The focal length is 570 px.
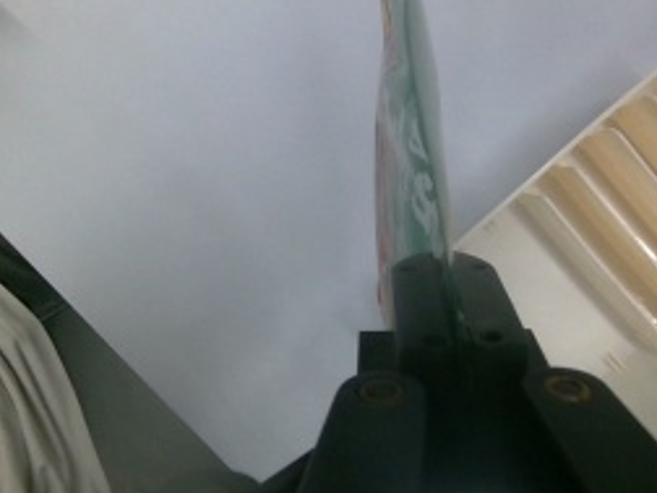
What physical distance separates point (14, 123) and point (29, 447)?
0.884ft

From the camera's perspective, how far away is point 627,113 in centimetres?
30.2

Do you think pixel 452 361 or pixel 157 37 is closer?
pixel 452 361

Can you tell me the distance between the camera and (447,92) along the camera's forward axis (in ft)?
1.150

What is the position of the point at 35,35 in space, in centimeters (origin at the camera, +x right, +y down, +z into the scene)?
(-18.5, -13.5, 38.6)

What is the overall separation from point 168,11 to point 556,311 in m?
0.311

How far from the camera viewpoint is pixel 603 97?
33.6 cm

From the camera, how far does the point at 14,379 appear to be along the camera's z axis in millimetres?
502

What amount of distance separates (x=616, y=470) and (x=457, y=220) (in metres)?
0.315

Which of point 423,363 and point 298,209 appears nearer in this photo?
point 423,363

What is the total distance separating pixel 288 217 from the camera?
377mm

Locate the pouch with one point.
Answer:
(410, 149)

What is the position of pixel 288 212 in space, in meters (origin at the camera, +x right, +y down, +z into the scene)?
(-0.025, -0.022, 0.376)

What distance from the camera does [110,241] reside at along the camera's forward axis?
1.307 ft

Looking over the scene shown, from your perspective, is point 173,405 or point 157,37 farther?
point 173,405

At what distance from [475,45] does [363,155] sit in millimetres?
96

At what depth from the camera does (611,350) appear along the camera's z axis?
0.349 metres

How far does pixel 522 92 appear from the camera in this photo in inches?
13.50
